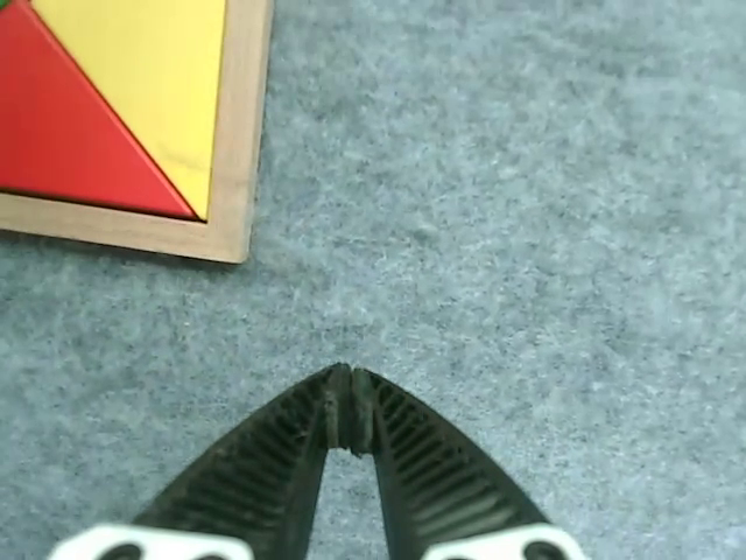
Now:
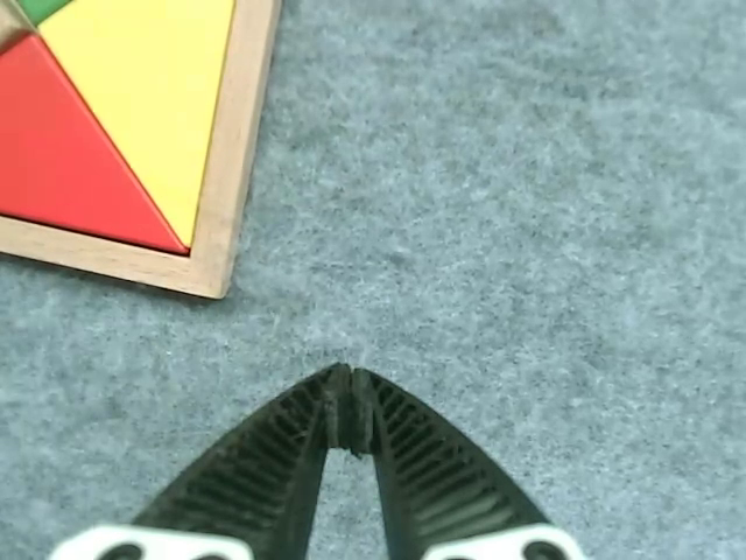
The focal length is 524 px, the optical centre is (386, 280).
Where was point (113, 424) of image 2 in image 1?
[129, 393]
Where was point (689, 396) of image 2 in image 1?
[709, 383]
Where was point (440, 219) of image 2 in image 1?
[466, 197]
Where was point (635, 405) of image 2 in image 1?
[655, 390]
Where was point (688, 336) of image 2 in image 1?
[712, 323]
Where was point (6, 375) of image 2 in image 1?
[21, 340]
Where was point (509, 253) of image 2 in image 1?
[536, 234]
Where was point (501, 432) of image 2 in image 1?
[518, 413]
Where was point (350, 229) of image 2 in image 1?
[374, 204]
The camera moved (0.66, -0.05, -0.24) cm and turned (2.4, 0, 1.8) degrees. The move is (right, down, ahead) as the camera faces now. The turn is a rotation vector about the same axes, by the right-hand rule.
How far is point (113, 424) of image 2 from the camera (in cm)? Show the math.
Same point in image 1: (129, 393)
Lens distortion: small
Corrected for the turn = (129, 393) rotated by (-2.4, 0, -1.8) degrees = (130, 424)
Disparity in x = 130 - 113 = 17 px
Pixels from centre = 130 - 386 = -256 px
Depth = (focal length * move right - pixels from centre * move ahead) / disparity = (524 * 0.66 - (-256) * (-0.24)) / 17 = (345.84 - 61.44) / 17 = 284.4 / 17 = 16.7 cm
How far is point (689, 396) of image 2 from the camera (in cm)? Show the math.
Same point in image 1: (709, 383)
Lens distortion: small
Corrected for the turn = (709, 383) rotated by (-2.4, 0, -1.8) degrees = (715, 396)
Disparity in x = 715 - 689 = 26 px
Pixels from centre = 715 - 386 = 329 px
Depth = (focal length * move right - pixels from centre * move ahead) / disparity = (524 * 0.66 - 329 * (-0.24)) / 26 = (345.84 - (-78.96)) / 26 = 424.8 / 26 = 16.3 cm
